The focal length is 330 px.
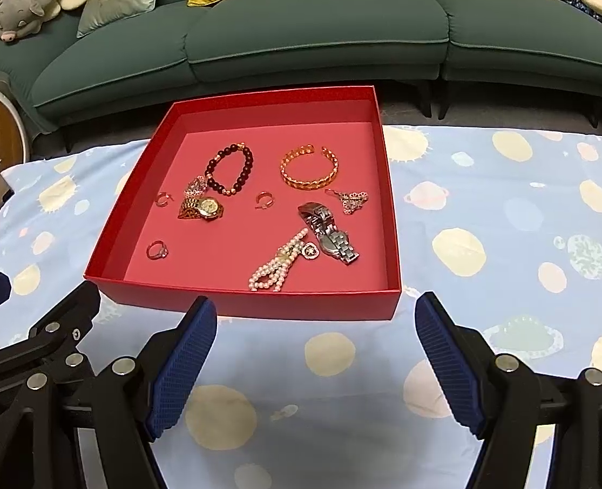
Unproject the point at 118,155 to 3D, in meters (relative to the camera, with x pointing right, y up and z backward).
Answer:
(-0.249, 0.113, -0.390)

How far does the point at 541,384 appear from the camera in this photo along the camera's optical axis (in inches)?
2.67

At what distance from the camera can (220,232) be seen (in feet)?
0.981

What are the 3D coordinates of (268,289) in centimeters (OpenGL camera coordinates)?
(-2.5, -3.5, -25.6)

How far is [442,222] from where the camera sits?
0.272 metres

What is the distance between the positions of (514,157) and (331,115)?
21.6 centimetres

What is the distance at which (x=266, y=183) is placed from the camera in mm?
327

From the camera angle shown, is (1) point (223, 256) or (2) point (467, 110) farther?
(2) point (467, 110)

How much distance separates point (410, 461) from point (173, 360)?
175 mm

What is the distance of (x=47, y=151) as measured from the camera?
1.172 metres

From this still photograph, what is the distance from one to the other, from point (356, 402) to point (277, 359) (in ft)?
0.207

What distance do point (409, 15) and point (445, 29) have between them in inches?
3.95

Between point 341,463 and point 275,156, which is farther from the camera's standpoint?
point 275,156

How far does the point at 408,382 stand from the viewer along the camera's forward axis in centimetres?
20.4

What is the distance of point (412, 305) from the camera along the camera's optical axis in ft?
0.772

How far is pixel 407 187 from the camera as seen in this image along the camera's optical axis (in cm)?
29.9

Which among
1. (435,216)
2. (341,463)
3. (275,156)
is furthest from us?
(275,156)
